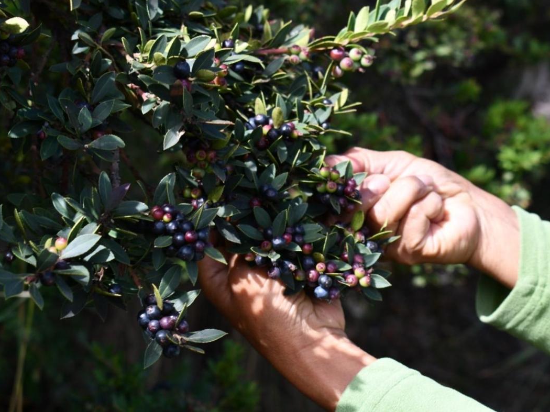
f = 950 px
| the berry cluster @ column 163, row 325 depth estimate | 24.2 inches |
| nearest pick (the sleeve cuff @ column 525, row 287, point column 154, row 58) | Point column 154, row 58 |
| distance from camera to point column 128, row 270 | 25.4 inches |
